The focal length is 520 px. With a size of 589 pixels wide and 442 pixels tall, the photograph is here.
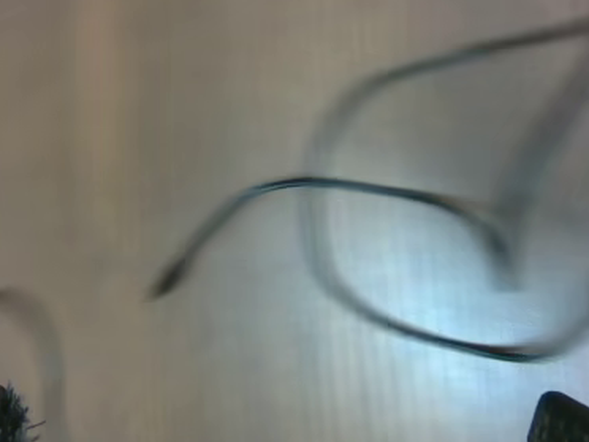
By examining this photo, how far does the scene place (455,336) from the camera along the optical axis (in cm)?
28.6

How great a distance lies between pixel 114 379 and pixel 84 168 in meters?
0.16

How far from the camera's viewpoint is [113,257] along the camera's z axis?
1.220ft

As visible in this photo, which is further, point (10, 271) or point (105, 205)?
point (10, 271)

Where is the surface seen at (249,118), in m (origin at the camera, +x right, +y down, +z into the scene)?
(-0.029, -0.065, 0.325)

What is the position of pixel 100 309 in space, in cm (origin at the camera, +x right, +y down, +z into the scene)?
(-14.5, 6.6, 37.9)

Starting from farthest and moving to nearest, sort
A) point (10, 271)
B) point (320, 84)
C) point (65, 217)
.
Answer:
1. point (10, 271)
2. point (65, 217)
3. point (320, 84)

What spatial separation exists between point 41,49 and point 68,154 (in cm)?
8.3

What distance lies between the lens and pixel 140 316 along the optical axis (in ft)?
1.20

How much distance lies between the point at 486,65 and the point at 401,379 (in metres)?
0.18

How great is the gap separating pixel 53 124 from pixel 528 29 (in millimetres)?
326

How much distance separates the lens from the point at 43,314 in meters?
0.40

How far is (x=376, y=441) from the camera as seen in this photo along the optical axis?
307 millimetres

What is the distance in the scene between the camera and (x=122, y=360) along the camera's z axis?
37.4 centimetres

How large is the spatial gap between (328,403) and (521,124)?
19.5 centimetres

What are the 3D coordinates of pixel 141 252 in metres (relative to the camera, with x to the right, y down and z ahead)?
(-0.109, 0.023, 0.362)

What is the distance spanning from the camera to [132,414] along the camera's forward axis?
37.4 cm

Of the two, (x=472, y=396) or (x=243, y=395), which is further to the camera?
(x=243, y=395)

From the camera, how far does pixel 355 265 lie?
12.01 inches

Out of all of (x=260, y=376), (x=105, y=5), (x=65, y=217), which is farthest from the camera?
(x=65, y=217)

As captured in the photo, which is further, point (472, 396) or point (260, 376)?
point (260, 376)

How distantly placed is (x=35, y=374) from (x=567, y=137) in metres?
0.41

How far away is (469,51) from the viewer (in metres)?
0.28
